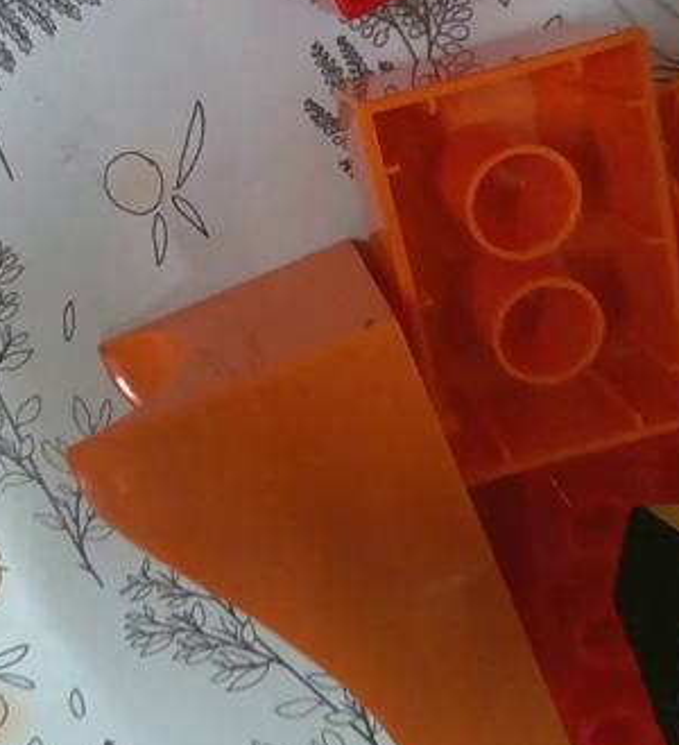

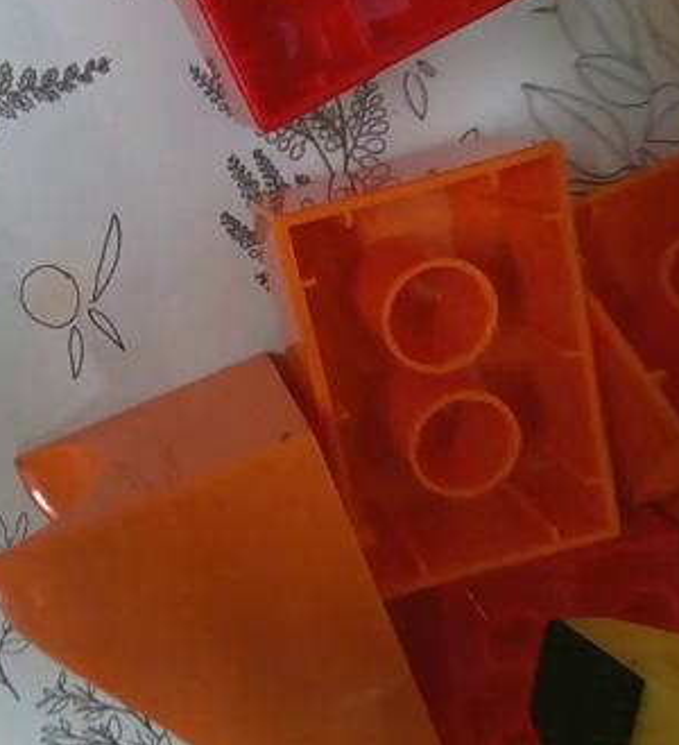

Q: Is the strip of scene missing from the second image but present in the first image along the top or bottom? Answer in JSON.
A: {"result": "bottom"}
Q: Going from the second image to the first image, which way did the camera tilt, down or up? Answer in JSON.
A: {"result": "down"}
